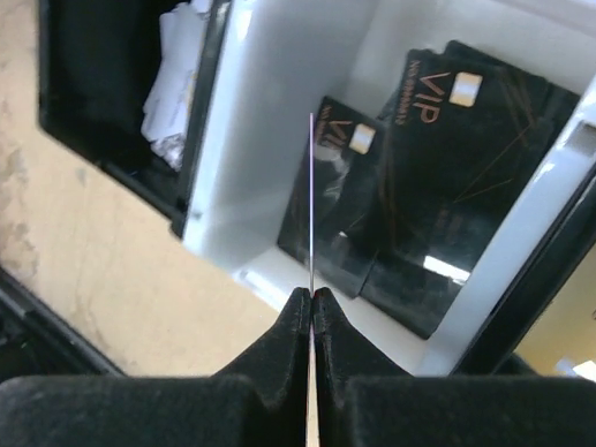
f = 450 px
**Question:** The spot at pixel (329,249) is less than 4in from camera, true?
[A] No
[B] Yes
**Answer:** A

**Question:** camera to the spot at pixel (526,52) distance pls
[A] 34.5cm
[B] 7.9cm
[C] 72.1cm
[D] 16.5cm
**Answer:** D

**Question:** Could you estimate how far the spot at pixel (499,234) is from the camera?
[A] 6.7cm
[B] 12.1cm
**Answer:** B

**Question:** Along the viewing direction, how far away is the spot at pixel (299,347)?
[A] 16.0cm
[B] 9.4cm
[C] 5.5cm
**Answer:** B

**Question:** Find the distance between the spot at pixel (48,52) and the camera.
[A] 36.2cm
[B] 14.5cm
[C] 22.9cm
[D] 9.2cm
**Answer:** C

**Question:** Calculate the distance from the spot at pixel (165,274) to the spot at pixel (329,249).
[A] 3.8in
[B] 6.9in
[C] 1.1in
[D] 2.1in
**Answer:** B

